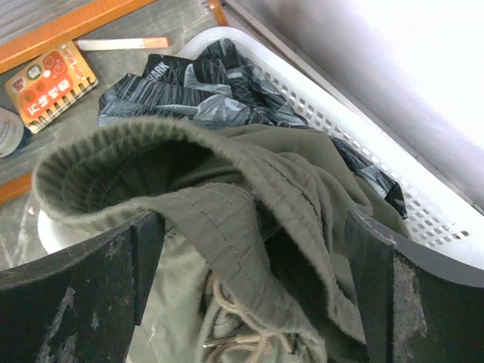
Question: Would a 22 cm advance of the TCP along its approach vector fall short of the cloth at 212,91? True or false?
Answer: False

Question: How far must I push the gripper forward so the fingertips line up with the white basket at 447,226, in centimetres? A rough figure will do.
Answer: 7

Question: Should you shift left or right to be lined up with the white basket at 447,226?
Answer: right

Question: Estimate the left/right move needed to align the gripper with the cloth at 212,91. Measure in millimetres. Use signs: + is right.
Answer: -40

